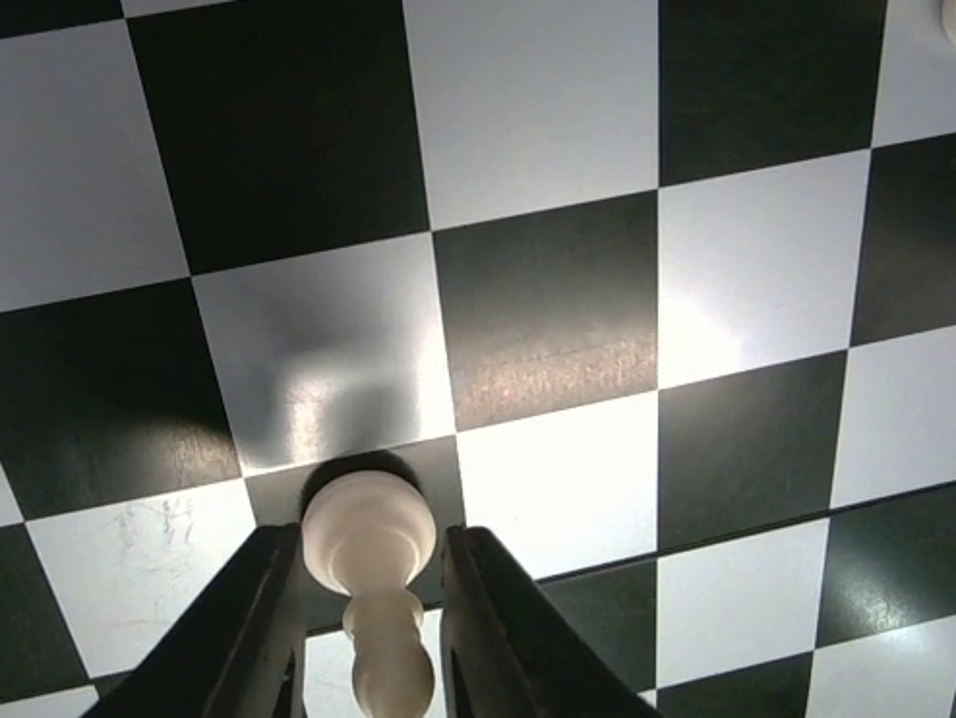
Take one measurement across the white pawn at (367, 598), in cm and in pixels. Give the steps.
Physical span ≈ 3.2 cm
Edge pixels: (365, 710), (371, 470)
Span in pixels = √((371 − 365)² + (710 − 470)²) = 240 px
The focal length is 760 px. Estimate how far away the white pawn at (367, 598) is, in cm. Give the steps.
Depth = focal length × physical span ÷ span in pixels = 760 × 3.2 ÷ 240 = 10.1 cm
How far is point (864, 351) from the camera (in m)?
0.117
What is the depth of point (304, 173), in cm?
9.4
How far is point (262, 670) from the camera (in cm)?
7.0
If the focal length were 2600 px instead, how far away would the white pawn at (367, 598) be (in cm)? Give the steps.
Depth = focal length × physical span ÷ span in pixels = 2600 × 3.2 ÷ 240 = 34.7 cm
